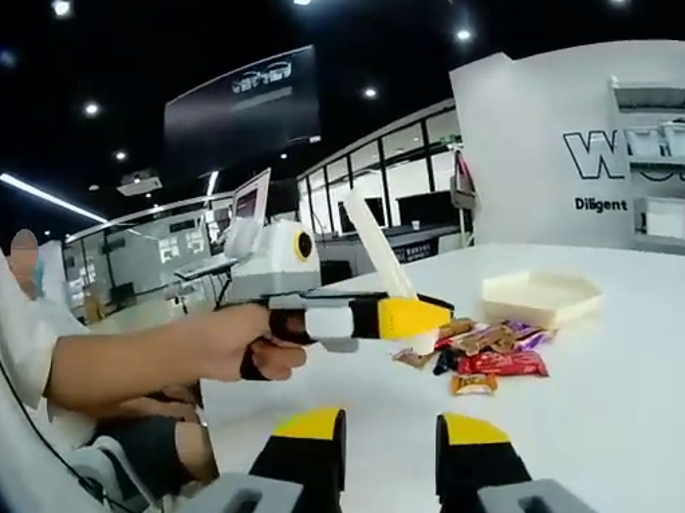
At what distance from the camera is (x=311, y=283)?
252 millimetres

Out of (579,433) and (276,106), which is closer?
(579,433)

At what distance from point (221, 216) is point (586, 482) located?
219.72 inches

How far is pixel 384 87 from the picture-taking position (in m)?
3.210

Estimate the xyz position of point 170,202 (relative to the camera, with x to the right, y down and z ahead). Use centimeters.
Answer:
(-330.0, -108.4, 462.3)

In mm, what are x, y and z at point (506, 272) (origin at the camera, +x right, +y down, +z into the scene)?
(399, 33, 610)

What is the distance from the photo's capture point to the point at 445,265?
80.5 centimetres

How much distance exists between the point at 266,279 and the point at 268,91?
2.558ft

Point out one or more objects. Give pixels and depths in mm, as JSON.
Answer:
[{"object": "dark monitor", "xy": [243, 115], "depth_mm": 780}]

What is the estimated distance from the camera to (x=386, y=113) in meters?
3.889

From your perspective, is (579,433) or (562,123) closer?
(579,433)

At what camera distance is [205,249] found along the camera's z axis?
479.7cm

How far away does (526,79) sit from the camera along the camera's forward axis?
1.921 meters

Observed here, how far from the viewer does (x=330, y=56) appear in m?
2.530

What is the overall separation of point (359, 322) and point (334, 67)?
3413 millimetres

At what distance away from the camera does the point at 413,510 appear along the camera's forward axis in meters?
0.111

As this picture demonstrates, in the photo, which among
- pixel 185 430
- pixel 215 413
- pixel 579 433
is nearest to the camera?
pixel 579 433

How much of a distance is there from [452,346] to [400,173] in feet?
13.478
